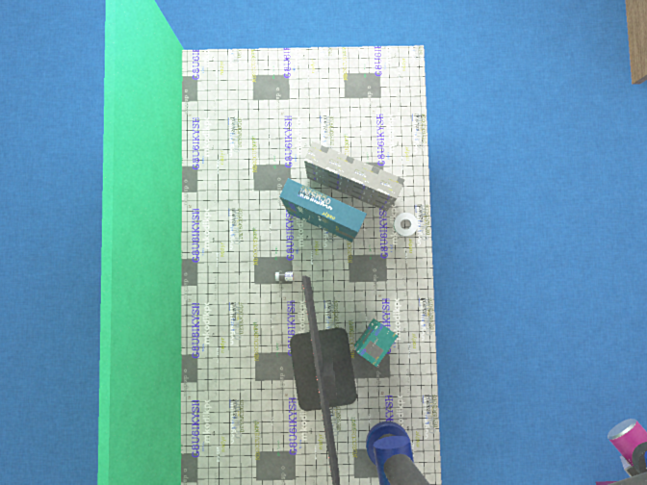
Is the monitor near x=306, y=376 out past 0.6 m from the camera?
Yes
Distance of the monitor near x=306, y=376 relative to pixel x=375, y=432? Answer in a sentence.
distance from pixel x=375, y=432 to the monitor near x=306, y=376 is roughly 0.25 m
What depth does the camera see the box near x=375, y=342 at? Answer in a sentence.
The box near x=375, y=342 lies at roughly 1.27 m from the camera.
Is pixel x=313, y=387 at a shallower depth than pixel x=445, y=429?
Yes
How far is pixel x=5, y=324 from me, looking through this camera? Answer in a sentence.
The distance between the lens and pixel x=5, y=324 is 2.04 m.
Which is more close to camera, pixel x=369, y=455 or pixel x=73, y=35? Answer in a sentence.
Between pixel x=369, y=455 and pixel x=73, y=35, the one that comes first in depth is pixel x=369, y=455.
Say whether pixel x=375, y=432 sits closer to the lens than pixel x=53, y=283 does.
Yes
